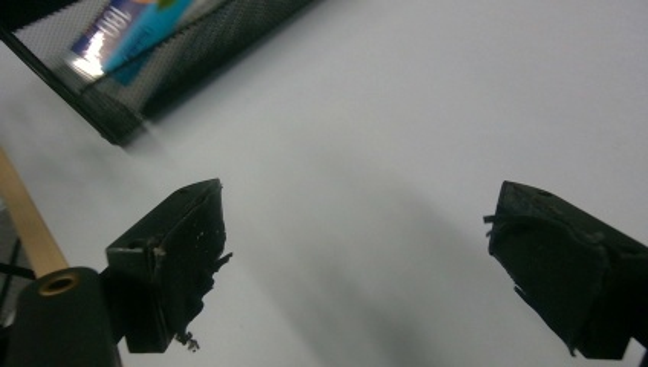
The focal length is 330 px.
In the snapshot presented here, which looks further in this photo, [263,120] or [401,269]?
[263,120]

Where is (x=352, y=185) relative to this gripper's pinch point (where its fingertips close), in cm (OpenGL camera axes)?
(1.1, 0.5, -11.8)

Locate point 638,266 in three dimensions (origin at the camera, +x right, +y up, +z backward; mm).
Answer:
(57, -15, -60)

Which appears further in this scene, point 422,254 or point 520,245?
point 422,254

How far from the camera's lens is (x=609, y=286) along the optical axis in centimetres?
6.2

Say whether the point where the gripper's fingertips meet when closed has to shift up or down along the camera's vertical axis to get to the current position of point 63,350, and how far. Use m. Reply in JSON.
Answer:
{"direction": "down", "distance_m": 0.017}

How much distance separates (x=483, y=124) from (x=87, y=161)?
1.021 feet

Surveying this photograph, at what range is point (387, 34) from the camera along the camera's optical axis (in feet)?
1.02

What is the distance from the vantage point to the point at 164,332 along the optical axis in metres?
0.07

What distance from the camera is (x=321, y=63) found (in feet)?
0.98

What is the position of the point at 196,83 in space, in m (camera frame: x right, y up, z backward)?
(-0.114, 0.089, -0.296)

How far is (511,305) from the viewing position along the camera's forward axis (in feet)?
0.59

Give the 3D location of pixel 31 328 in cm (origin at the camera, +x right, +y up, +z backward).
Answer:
(-4.4, -2.2, -5.0)

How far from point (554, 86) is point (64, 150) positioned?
0.40 m

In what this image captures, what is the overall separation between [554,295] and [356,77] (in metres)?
0.24

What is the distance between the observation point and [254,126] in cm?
26.7

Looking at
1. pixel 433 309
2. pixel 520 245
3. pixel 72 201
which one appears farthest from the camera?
pixel 72 201

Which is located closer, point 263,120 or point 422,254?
point 422,254

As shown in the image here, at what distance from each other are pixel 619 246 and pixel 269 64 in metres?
0.29

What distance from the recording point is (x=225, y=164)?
25.1cm

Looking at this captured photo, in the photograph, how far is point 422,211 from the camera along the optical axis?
21.5 cm

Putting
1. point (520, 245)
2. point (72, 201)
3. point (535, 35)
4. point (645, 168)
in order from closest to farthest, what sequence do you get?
point (520, 245), point (645, 168), point (72, 201), point (535, 35)

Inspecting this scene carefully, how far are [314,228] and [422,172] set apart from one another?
8.5 cm

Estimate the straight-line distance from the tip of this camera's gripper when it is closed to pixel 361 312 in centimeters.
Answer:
10.0

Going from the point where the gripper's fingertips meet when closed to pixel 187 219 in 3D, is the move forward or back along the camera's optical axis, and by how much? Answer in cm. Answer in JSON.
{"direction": "back", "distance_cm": 4.0}

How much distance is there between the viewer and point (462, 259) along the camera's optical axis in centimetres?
19.6

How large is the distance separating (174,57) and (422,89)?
19.7 centimetres
